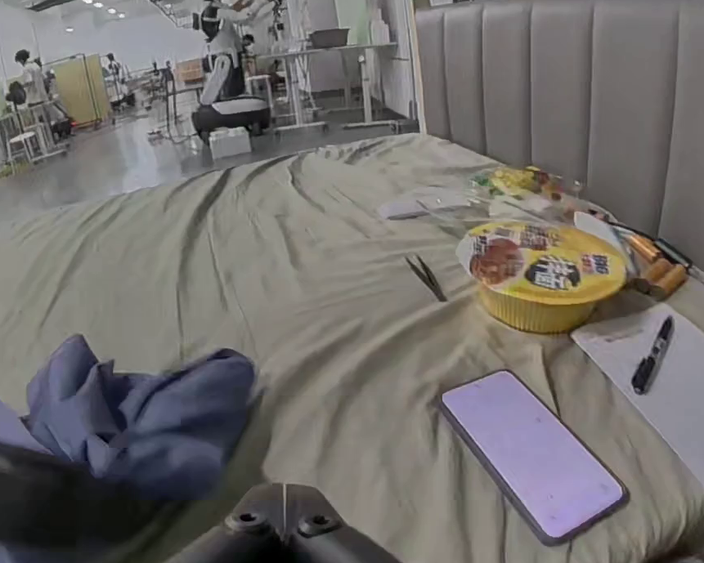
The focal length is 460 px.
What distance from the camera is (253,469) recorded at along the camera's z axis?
1.091 ft

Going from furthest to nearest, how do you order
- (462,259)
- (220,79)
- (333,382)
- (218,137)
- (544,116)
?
(220,79)
(218,137)
(544,116)
(462,259)
(333,382)

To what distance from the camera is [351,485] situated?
0.318 m

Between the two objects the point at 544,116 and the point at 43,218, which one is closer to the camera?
the point at 544,116

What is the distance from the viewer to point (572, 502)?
28.1 cm

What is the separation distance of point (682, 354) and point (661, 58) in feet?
1.289

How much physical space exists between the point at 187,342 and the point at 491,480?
340 millimetres

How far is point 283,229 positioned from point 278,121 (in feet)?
12.811

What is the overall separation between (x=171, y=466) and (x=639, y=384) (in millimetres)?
396

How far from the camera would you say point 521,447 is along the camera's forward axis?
1.083 feet

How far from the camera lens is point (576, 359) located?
0.417m

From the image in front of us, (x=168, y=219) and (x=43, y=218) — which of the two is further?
(x=43, y=218)

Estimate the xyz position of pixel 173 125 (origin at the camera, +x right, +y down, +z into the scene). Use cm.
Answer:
(-207.4, -188.1, 504.3)

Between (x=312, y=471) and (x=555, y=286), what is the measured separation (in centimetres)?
28.8

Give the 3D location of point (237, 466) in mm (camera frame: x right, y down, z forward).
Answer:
(-86, 145, 334)

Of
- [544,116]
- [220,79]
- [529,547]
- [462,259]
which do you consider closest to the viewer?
[529,547]

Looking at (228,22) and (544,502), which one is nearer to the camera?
(544,502)

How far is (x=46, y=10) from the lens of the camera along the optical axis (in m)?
5.260

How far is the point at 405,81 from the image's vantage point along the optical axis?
362.7 centimetres

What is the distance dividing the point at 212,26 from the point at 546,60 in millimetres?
3728

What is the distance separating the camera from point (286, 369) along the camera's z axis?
436 millimetres

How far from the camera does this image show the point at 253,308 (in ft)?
1.765

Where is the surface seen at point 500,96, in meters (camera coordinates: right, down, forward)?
(0.312, -0.374, 0.882)
